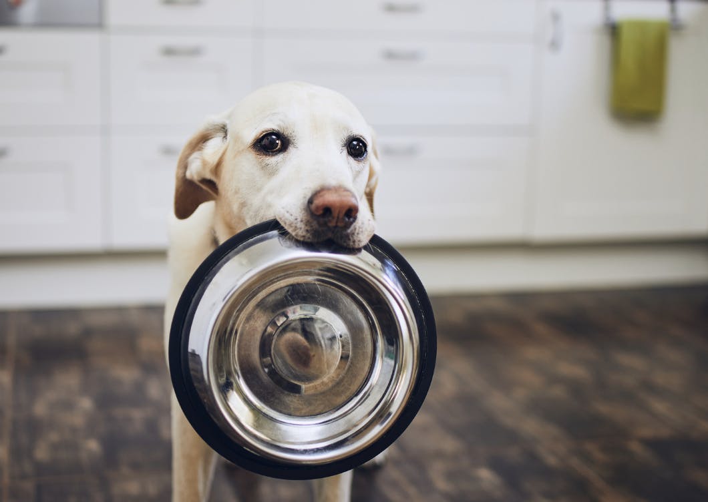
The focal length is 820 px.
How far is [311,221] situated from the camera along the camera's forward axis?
3.07 ft

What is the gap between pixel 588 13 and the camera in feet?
8.95

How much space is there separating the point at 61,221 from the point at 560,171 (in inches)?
64.8

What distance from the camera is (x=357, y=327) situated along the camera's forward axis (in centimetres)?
103

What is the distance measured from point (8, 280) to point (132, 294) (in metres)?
0.38

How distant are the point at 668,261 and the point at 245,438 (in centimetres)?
246

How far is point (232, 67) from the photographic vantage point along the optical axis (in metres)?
2.54

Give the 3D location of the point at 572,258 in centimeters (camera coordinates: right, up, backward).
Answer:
(79, -3, -298)

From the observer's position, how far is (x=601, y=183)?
2.88 m

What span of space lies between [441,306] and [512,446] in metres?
1.07

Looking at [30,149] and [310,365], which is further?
[30,149]

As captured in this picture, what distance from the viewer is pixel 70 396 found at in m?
1.86

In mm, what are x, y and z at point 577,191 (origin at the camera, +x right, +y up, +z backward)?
(776, 208, -2861)

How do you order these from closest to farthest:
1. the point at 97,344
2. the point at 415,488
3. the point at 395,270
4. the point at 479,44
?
the point at 395,270
the point at 415,488
the point at 97,344
the point at 479,44

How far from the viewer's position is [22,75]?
2426mm

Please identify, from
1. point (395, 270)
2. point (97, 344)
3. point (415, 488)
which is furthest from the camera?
point (97, 344)

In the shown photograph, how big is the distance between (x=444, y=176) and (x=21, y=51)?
1363 millimetres

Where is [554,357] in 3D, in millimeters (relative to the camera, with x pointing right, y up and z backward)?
(540, -287, -2219)

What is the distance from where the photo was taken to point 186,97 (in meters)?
2.52

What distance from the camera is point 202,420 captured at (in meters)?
0.96

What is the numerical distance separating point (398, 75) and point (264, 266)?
184cm

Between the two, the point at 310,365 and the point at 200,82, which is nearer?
the point at 310,365

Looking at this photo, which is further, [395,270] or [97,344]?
[97,344]
